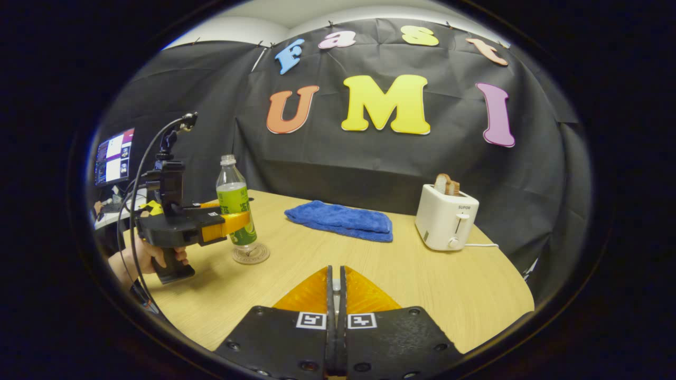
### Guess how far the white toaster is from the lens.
14.0 in.

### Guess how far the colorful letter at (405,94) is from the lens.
20.1 in.

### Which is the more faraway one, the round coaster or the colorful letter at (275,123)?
The colorful letter.

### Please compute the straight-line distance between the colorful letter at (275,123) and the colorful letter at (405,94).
25.7 in.

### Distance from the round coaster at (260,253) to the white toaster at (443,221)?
17.6 in.

